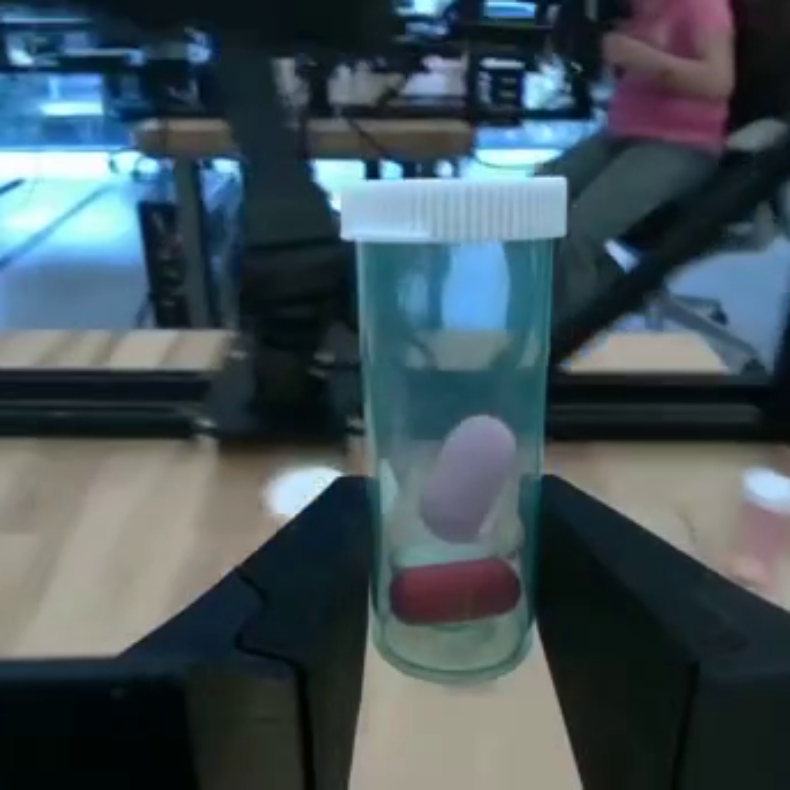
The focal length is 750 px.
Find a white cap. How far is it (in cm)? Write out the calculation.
Position in the image: (397, 210)
Opposite edges: (341, 213), (565, 209)
Size in the image = √((565 − 341)² + (213 − 209)²) = 224 px
Actual size ≈ 2.4 cm
Distance = focal length × actual size ÷ size in the image = 750 × 2.4 ÷ 224 = 8.0 cm
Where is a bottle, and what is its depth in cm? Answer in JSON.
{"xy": [452, 376], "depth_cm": 8.5}
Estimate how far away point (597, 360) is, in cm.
64.1
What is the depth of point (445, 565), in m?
0.092
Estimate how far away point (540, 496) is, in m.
0.097
